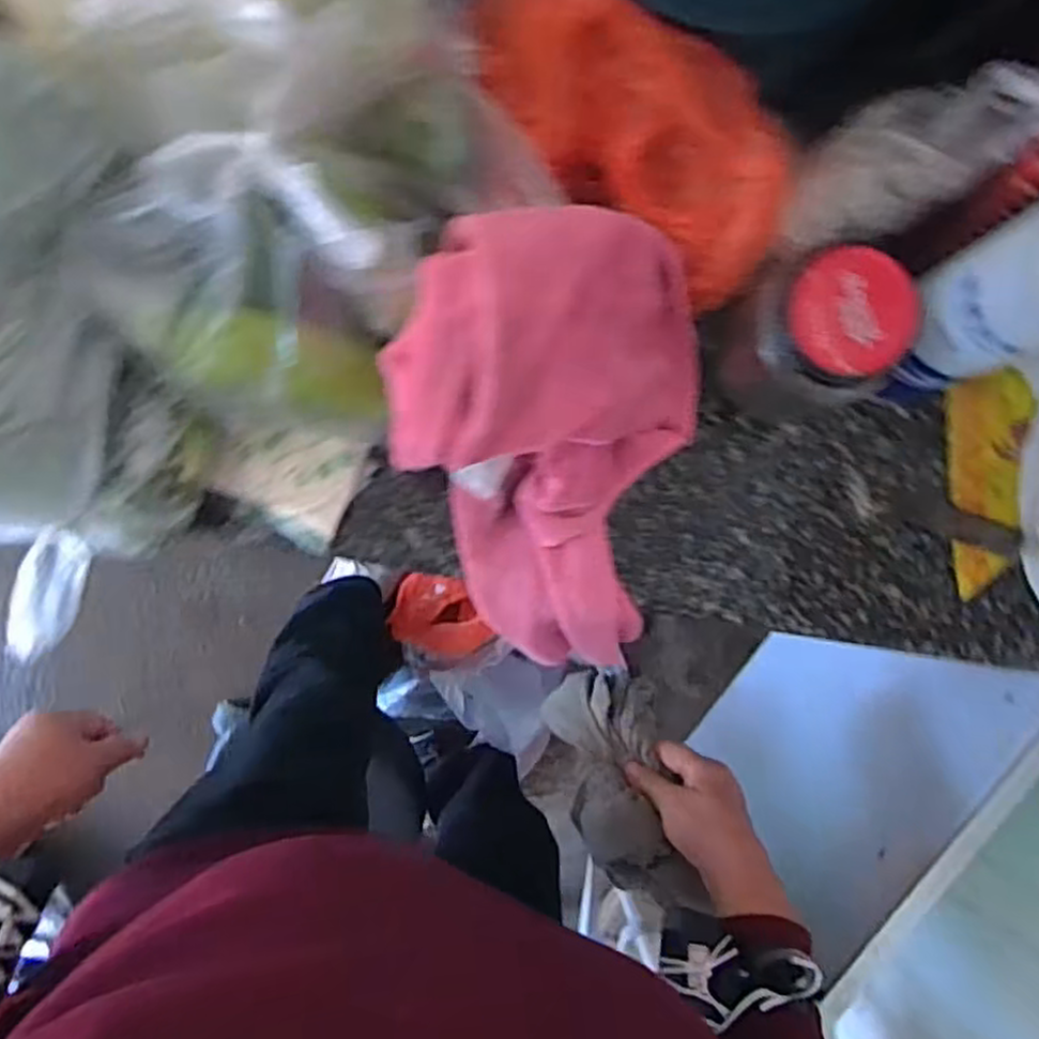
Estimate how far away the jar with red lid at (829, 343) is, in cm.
46.6
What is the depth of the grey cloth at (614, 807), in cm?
63.5
